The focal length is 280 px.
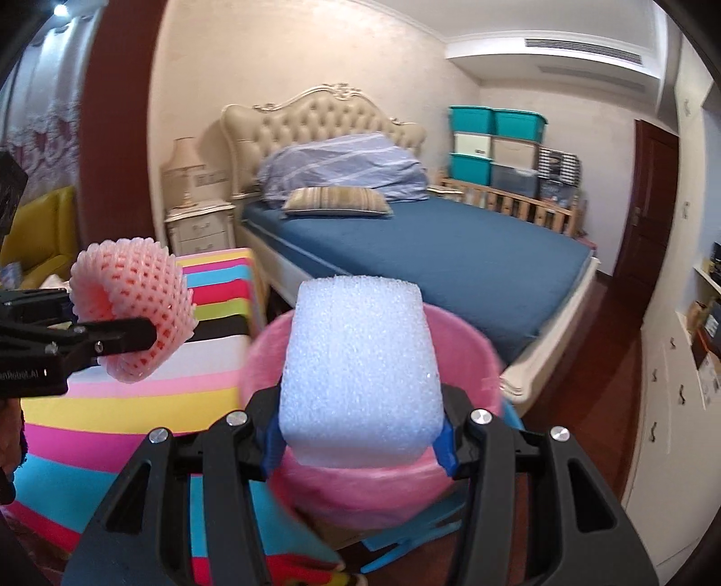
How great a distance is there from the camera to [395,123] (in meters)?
2.41

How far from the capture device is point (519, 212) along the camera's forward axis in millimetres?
2502

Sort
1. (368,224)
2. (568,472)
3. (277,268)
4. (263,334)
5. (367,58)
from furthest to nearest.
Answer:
1. (367,58)
2. (277,268)
3. (368,224)
4. (263,334)
5. (568,472)

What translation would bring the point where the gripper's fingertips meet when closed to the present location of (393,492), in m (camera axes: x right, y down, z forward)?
(0.019, 0.084, 0.011)

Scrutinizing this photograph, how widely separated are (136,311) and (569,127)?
4049 millimetres

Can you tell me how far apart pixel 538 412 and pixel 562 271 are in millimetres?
653

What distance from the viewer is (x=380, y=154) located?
72.11 inches

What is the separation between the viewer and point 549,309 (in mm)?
676

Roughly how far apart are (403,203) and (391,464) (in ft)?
6.30

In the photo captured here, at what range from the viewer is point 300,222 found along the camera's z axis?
127.9cm

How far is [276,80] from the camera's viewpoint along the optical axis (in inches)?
65.01

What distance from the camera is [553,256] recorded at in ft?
3.48

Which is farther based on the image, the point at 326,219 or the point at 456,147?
the point at 456,147

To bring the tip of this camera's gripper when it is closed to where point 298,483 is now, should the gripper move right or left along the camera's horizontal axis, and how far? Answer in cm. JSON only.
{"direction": "left", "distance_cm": 4.3}

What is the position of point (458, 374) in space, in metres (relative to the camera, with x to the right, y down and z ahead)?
(0.106, 0.084, 0.281)

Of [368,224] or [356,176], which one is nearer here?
[368,224]

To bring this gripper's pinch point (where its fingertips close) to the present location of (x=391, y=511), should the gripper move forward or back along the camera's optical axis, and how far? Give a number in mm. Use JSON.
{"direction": "forward", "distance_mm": 37}

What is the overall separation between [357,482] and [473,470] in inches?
4.19

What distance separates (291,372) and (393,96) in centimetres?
308.8

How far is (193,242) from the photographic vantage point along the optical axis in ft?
4.99

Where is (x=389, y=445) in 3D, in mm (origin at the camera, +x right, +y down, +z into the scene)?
(9, 44, 75)

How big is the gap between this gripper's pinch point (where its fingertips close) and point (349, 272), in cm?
82.3

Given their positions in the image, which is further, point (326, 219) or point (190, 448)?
point (326, 219)

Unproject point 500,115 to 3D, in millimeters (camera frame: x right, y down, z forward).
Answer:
(1546, -1997, 2300)

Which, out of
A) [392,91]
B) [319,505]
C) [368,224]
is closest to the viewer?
[319,505]

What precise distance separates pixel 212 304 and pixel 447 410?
0.36 meters

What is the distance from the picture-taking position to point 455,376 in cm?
28.5
